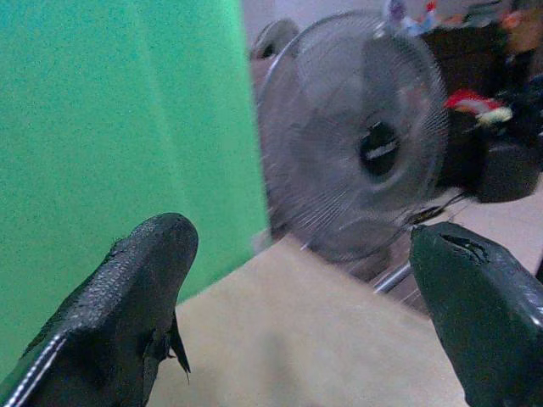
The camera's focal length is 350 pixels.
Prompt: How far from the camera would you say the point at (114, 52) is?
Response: around 27.9 centimeters

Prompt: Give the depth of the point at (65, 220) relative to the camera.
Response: around 29.4 centimeters

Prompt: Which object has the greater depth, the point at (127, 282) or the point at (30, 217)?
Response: the point at (30, 217)

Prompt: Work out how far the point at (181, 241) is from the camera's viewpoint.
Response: around 9.0 centimeters

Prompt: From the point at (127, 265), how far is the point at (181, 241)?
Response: around 2.2 centimeters

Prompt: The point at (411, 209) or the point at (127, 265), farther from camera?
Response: the point at (411, 209)

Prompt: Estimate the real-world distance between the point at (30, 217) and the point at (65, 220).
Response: around 2.5 centimeters

